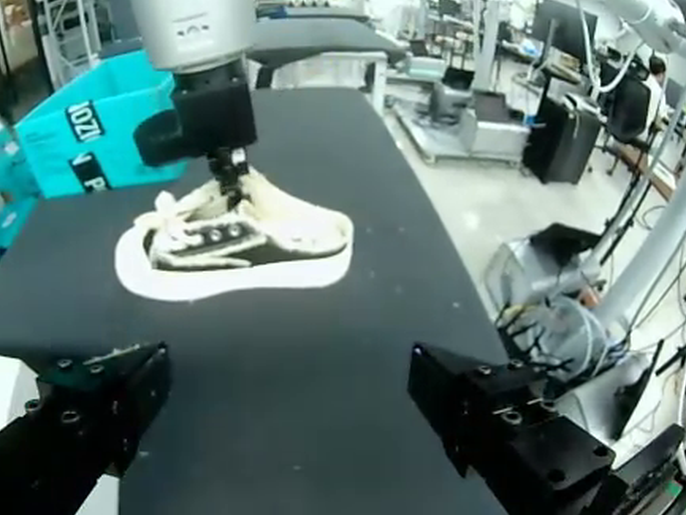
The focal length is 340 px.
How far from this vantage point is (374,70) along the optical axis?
133.3cm

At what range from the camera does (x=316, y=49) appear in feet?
3.93

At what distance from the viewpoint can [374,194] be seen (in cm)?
47.7

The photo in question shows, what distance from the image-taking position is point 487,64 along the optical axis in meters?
1.81

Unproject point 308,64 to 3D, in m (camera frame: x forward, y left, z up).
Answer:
(1.264, 0.124, 0.826)

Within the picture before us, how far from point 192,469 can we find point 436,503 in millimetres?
199

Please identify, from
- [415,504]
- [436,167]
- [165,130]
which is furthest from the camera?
[436,167]

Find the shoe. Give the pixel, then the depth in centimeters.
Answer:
[247, 247], 29.9 centimeters

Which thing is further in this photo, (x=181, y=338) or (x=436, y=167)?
(x=436, y=167)

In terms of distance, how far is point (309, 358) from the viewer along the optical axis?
0.30 metres

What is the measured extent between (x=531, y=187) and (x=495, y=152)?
0.33 metres

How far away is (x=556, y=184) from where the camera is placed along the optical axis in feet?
6.43

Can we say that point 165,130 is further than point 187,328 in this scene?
No

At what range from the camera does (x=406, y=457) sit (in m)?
0.24

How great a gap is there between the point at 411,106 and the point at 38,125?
8.219ft

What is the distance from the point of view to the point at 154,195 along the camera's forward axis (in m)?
0.44

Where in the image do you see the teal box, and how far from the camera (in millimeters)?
(80,138), 366 millimeters

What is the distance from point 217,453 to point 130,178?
43.2 cm

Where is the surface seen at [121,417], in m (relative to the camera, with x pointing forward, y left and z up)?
(0.064, 0.053, -0.042)
